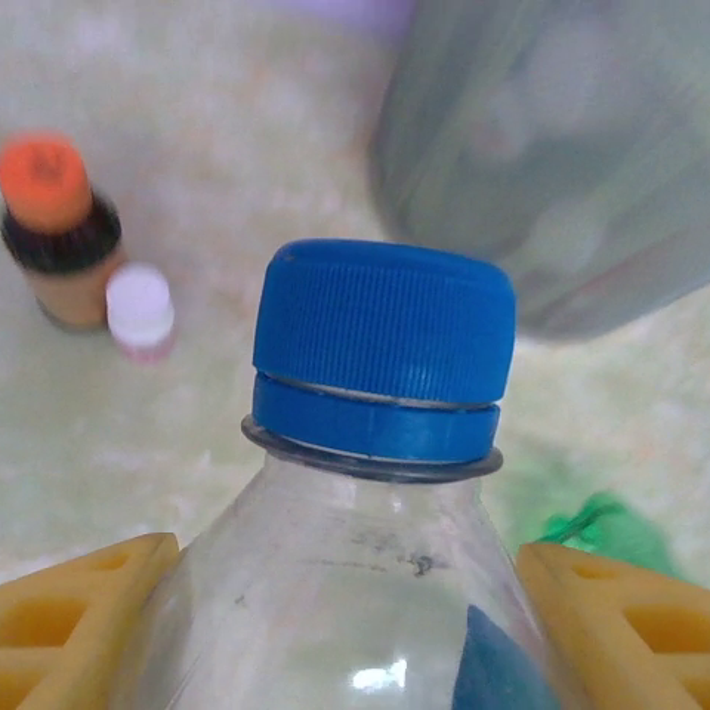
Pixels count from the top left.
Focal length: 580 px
If some code reports x(the brown bottle at (x=59, y=228)) < x(the blue-capped bottle at (x=352, y=585)) for this photo, which way across the image, right or left, does its x-axis run?

right

A vertical line sweeps across the photo from right to left. Which does it reach last, the brown bottle at (x=59, y=228) or the blue-capped bottle at (x=352, y=585)?

the brown bottle

If a flash went off at the camera, which object would its light reach first, the blue-capped bottle at (x=352, y=585) or the brown bottle at (x=59, y=228)?

the blue-capped bottle

If detections are sorted by top-left-origin y in ascending order, which comes first, the brown bottle at (x=59, y=228) or the blue-capped bottle at (x=352, y=585)?

the brown bottle

